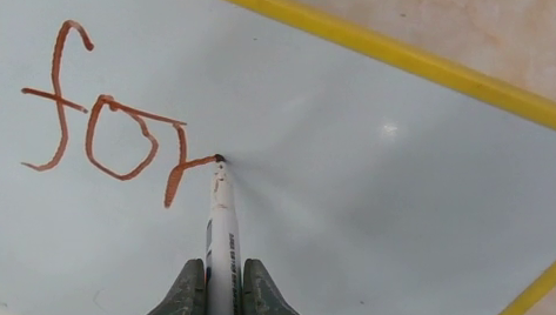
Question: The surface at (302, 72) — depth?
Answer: approx. 0.168 metres

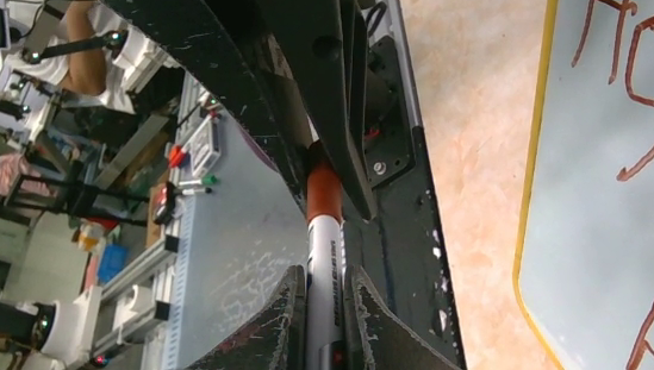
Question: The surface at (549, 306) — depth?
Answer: approx. 0.300 metres

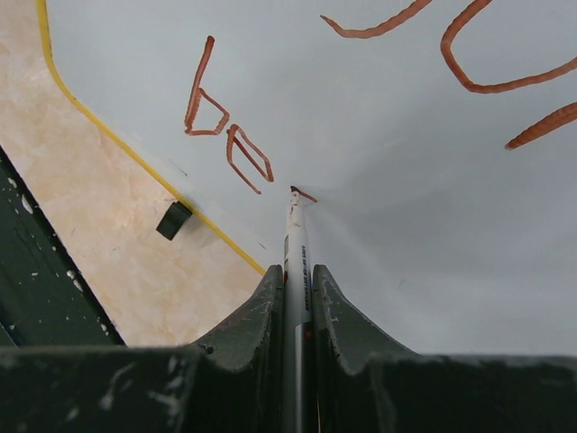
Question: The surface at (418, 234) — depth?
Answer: approx. 0.165 metres

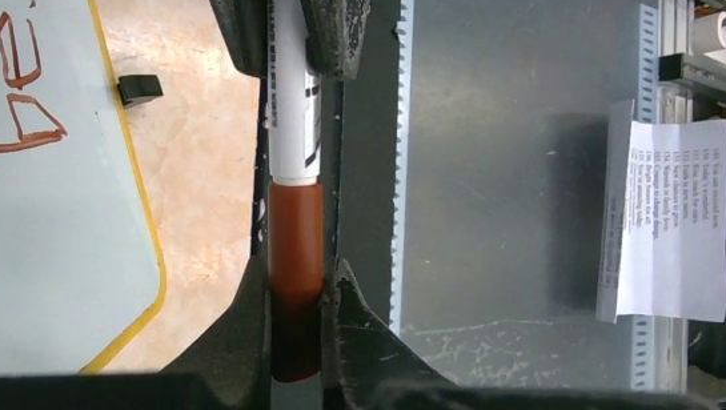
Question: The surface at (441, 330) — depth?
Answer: approx. 0.487 metres

